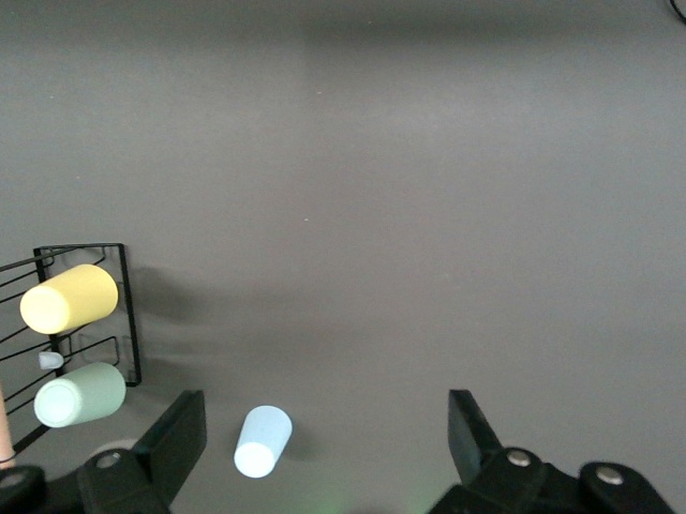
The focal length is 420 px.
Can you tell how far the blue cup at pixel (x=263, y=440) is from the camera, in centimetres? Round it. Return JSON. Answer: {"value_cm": 59}
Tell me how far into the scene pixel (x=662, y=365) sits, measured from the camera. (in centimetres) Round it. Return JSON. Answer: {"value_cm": 61}
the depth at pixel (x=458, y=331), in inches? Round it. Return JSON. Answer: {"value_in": 24}
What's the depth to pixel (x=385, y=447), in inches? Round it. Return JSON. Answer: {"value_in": 26}
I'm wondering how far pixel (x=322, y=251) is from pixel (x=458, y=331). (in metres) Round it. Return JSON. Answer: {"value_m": 0.23}
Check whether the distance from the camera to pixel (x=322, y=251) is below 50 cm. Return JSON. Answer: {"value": false}
